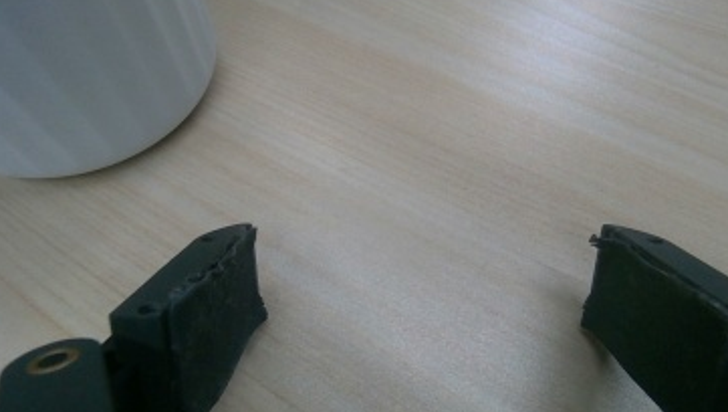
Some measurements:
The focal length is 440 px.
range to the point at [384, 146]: 12.9 cm
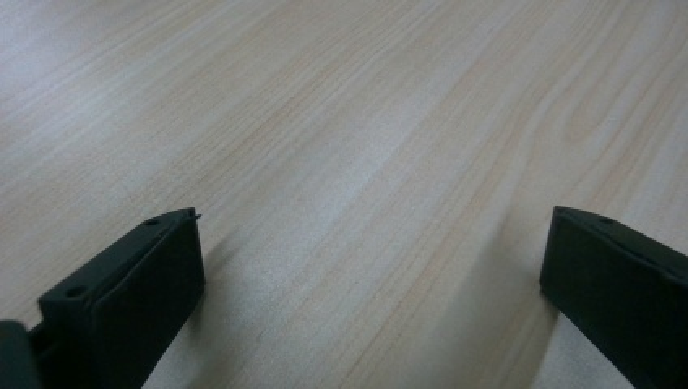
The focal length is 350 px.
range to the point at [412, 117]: 12.5 cm
